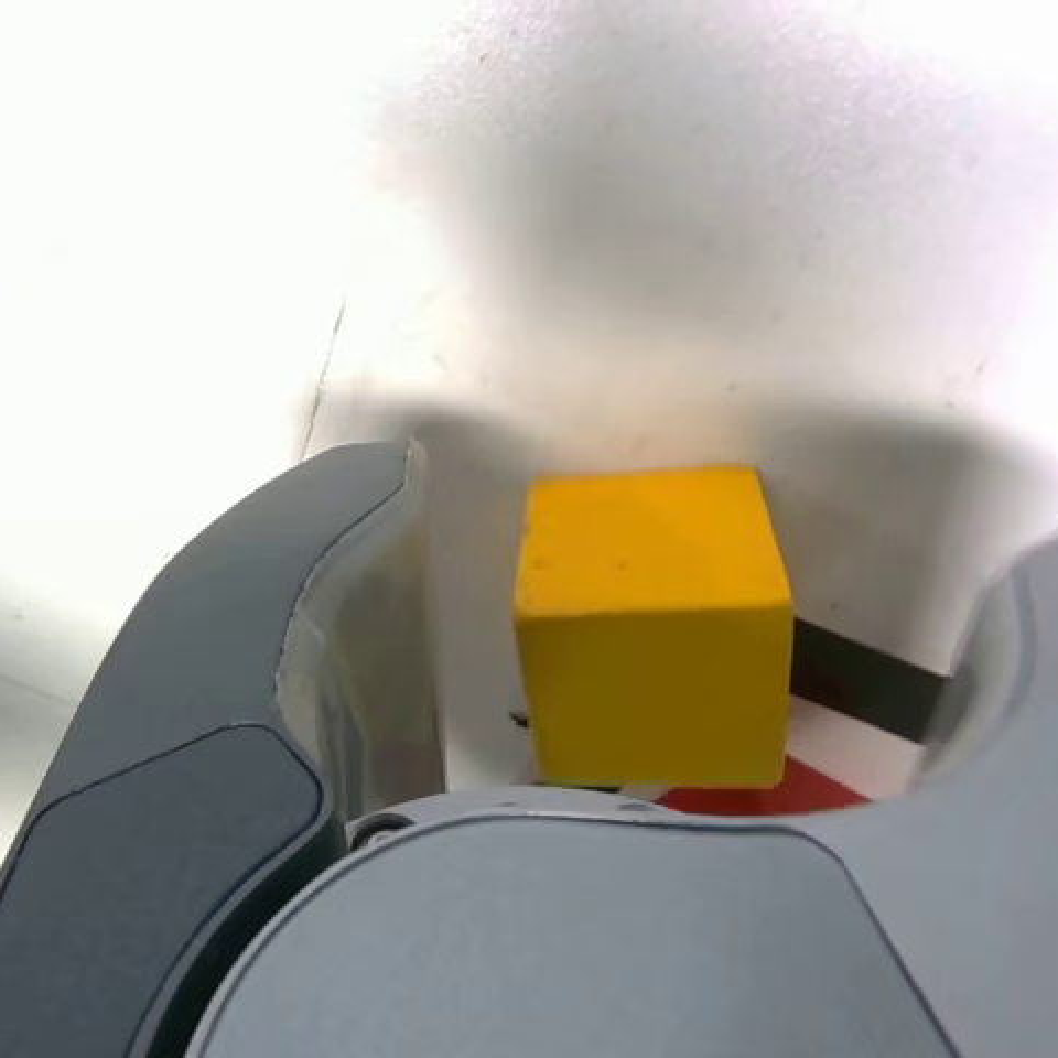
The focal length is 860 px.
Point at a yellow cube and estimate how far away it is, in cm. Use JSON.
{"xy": [653, 605], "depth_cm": 12.6}
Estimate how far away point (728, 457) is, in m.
0.153
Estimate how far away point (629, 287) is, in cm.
14.0
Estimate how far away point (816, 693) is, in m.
0.180
